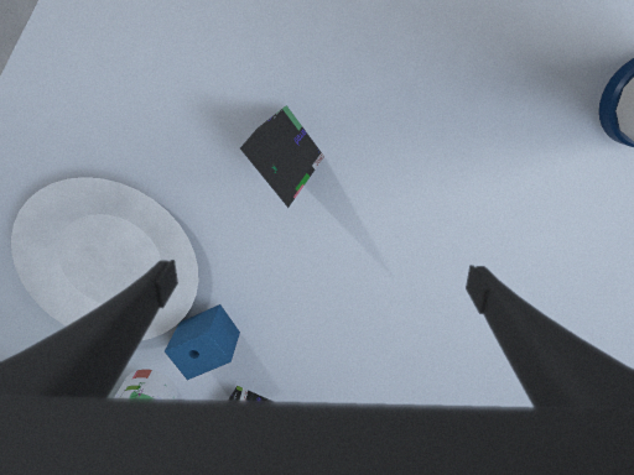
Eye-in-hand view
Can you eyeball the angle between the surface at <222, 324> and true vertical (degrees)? 0°
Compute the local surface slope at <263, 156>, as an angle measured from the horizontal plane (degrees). 68°
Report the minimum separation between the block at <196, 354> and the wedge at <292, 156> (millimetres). 188 mm
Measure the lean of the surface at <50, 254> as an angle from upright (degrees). 70°
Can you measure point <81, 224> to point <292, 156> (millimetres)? 264 mm
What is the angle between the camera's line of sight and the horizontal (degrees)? 66°
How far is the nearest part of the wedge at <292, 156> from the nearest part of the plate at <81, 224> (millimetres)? 132 mm
